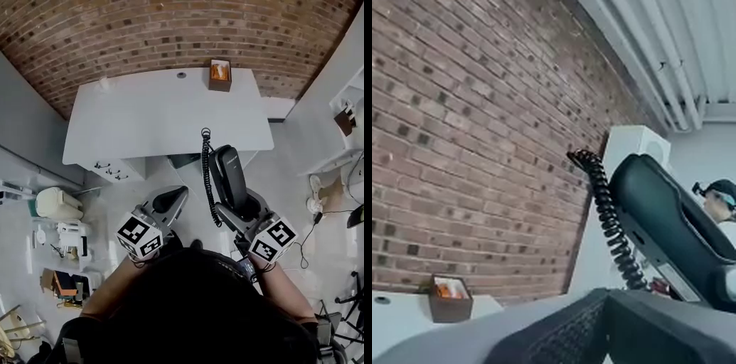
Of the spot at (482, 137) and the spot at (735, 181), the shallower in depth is the spot at (482, 137).
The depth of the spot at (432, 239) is 86.5 cm.
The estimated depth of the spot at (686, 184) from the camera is 218.1 cm.
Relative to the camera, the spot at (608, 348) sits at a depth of 9.5 cm.
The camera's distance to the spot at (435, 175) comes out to 85.9 cm.
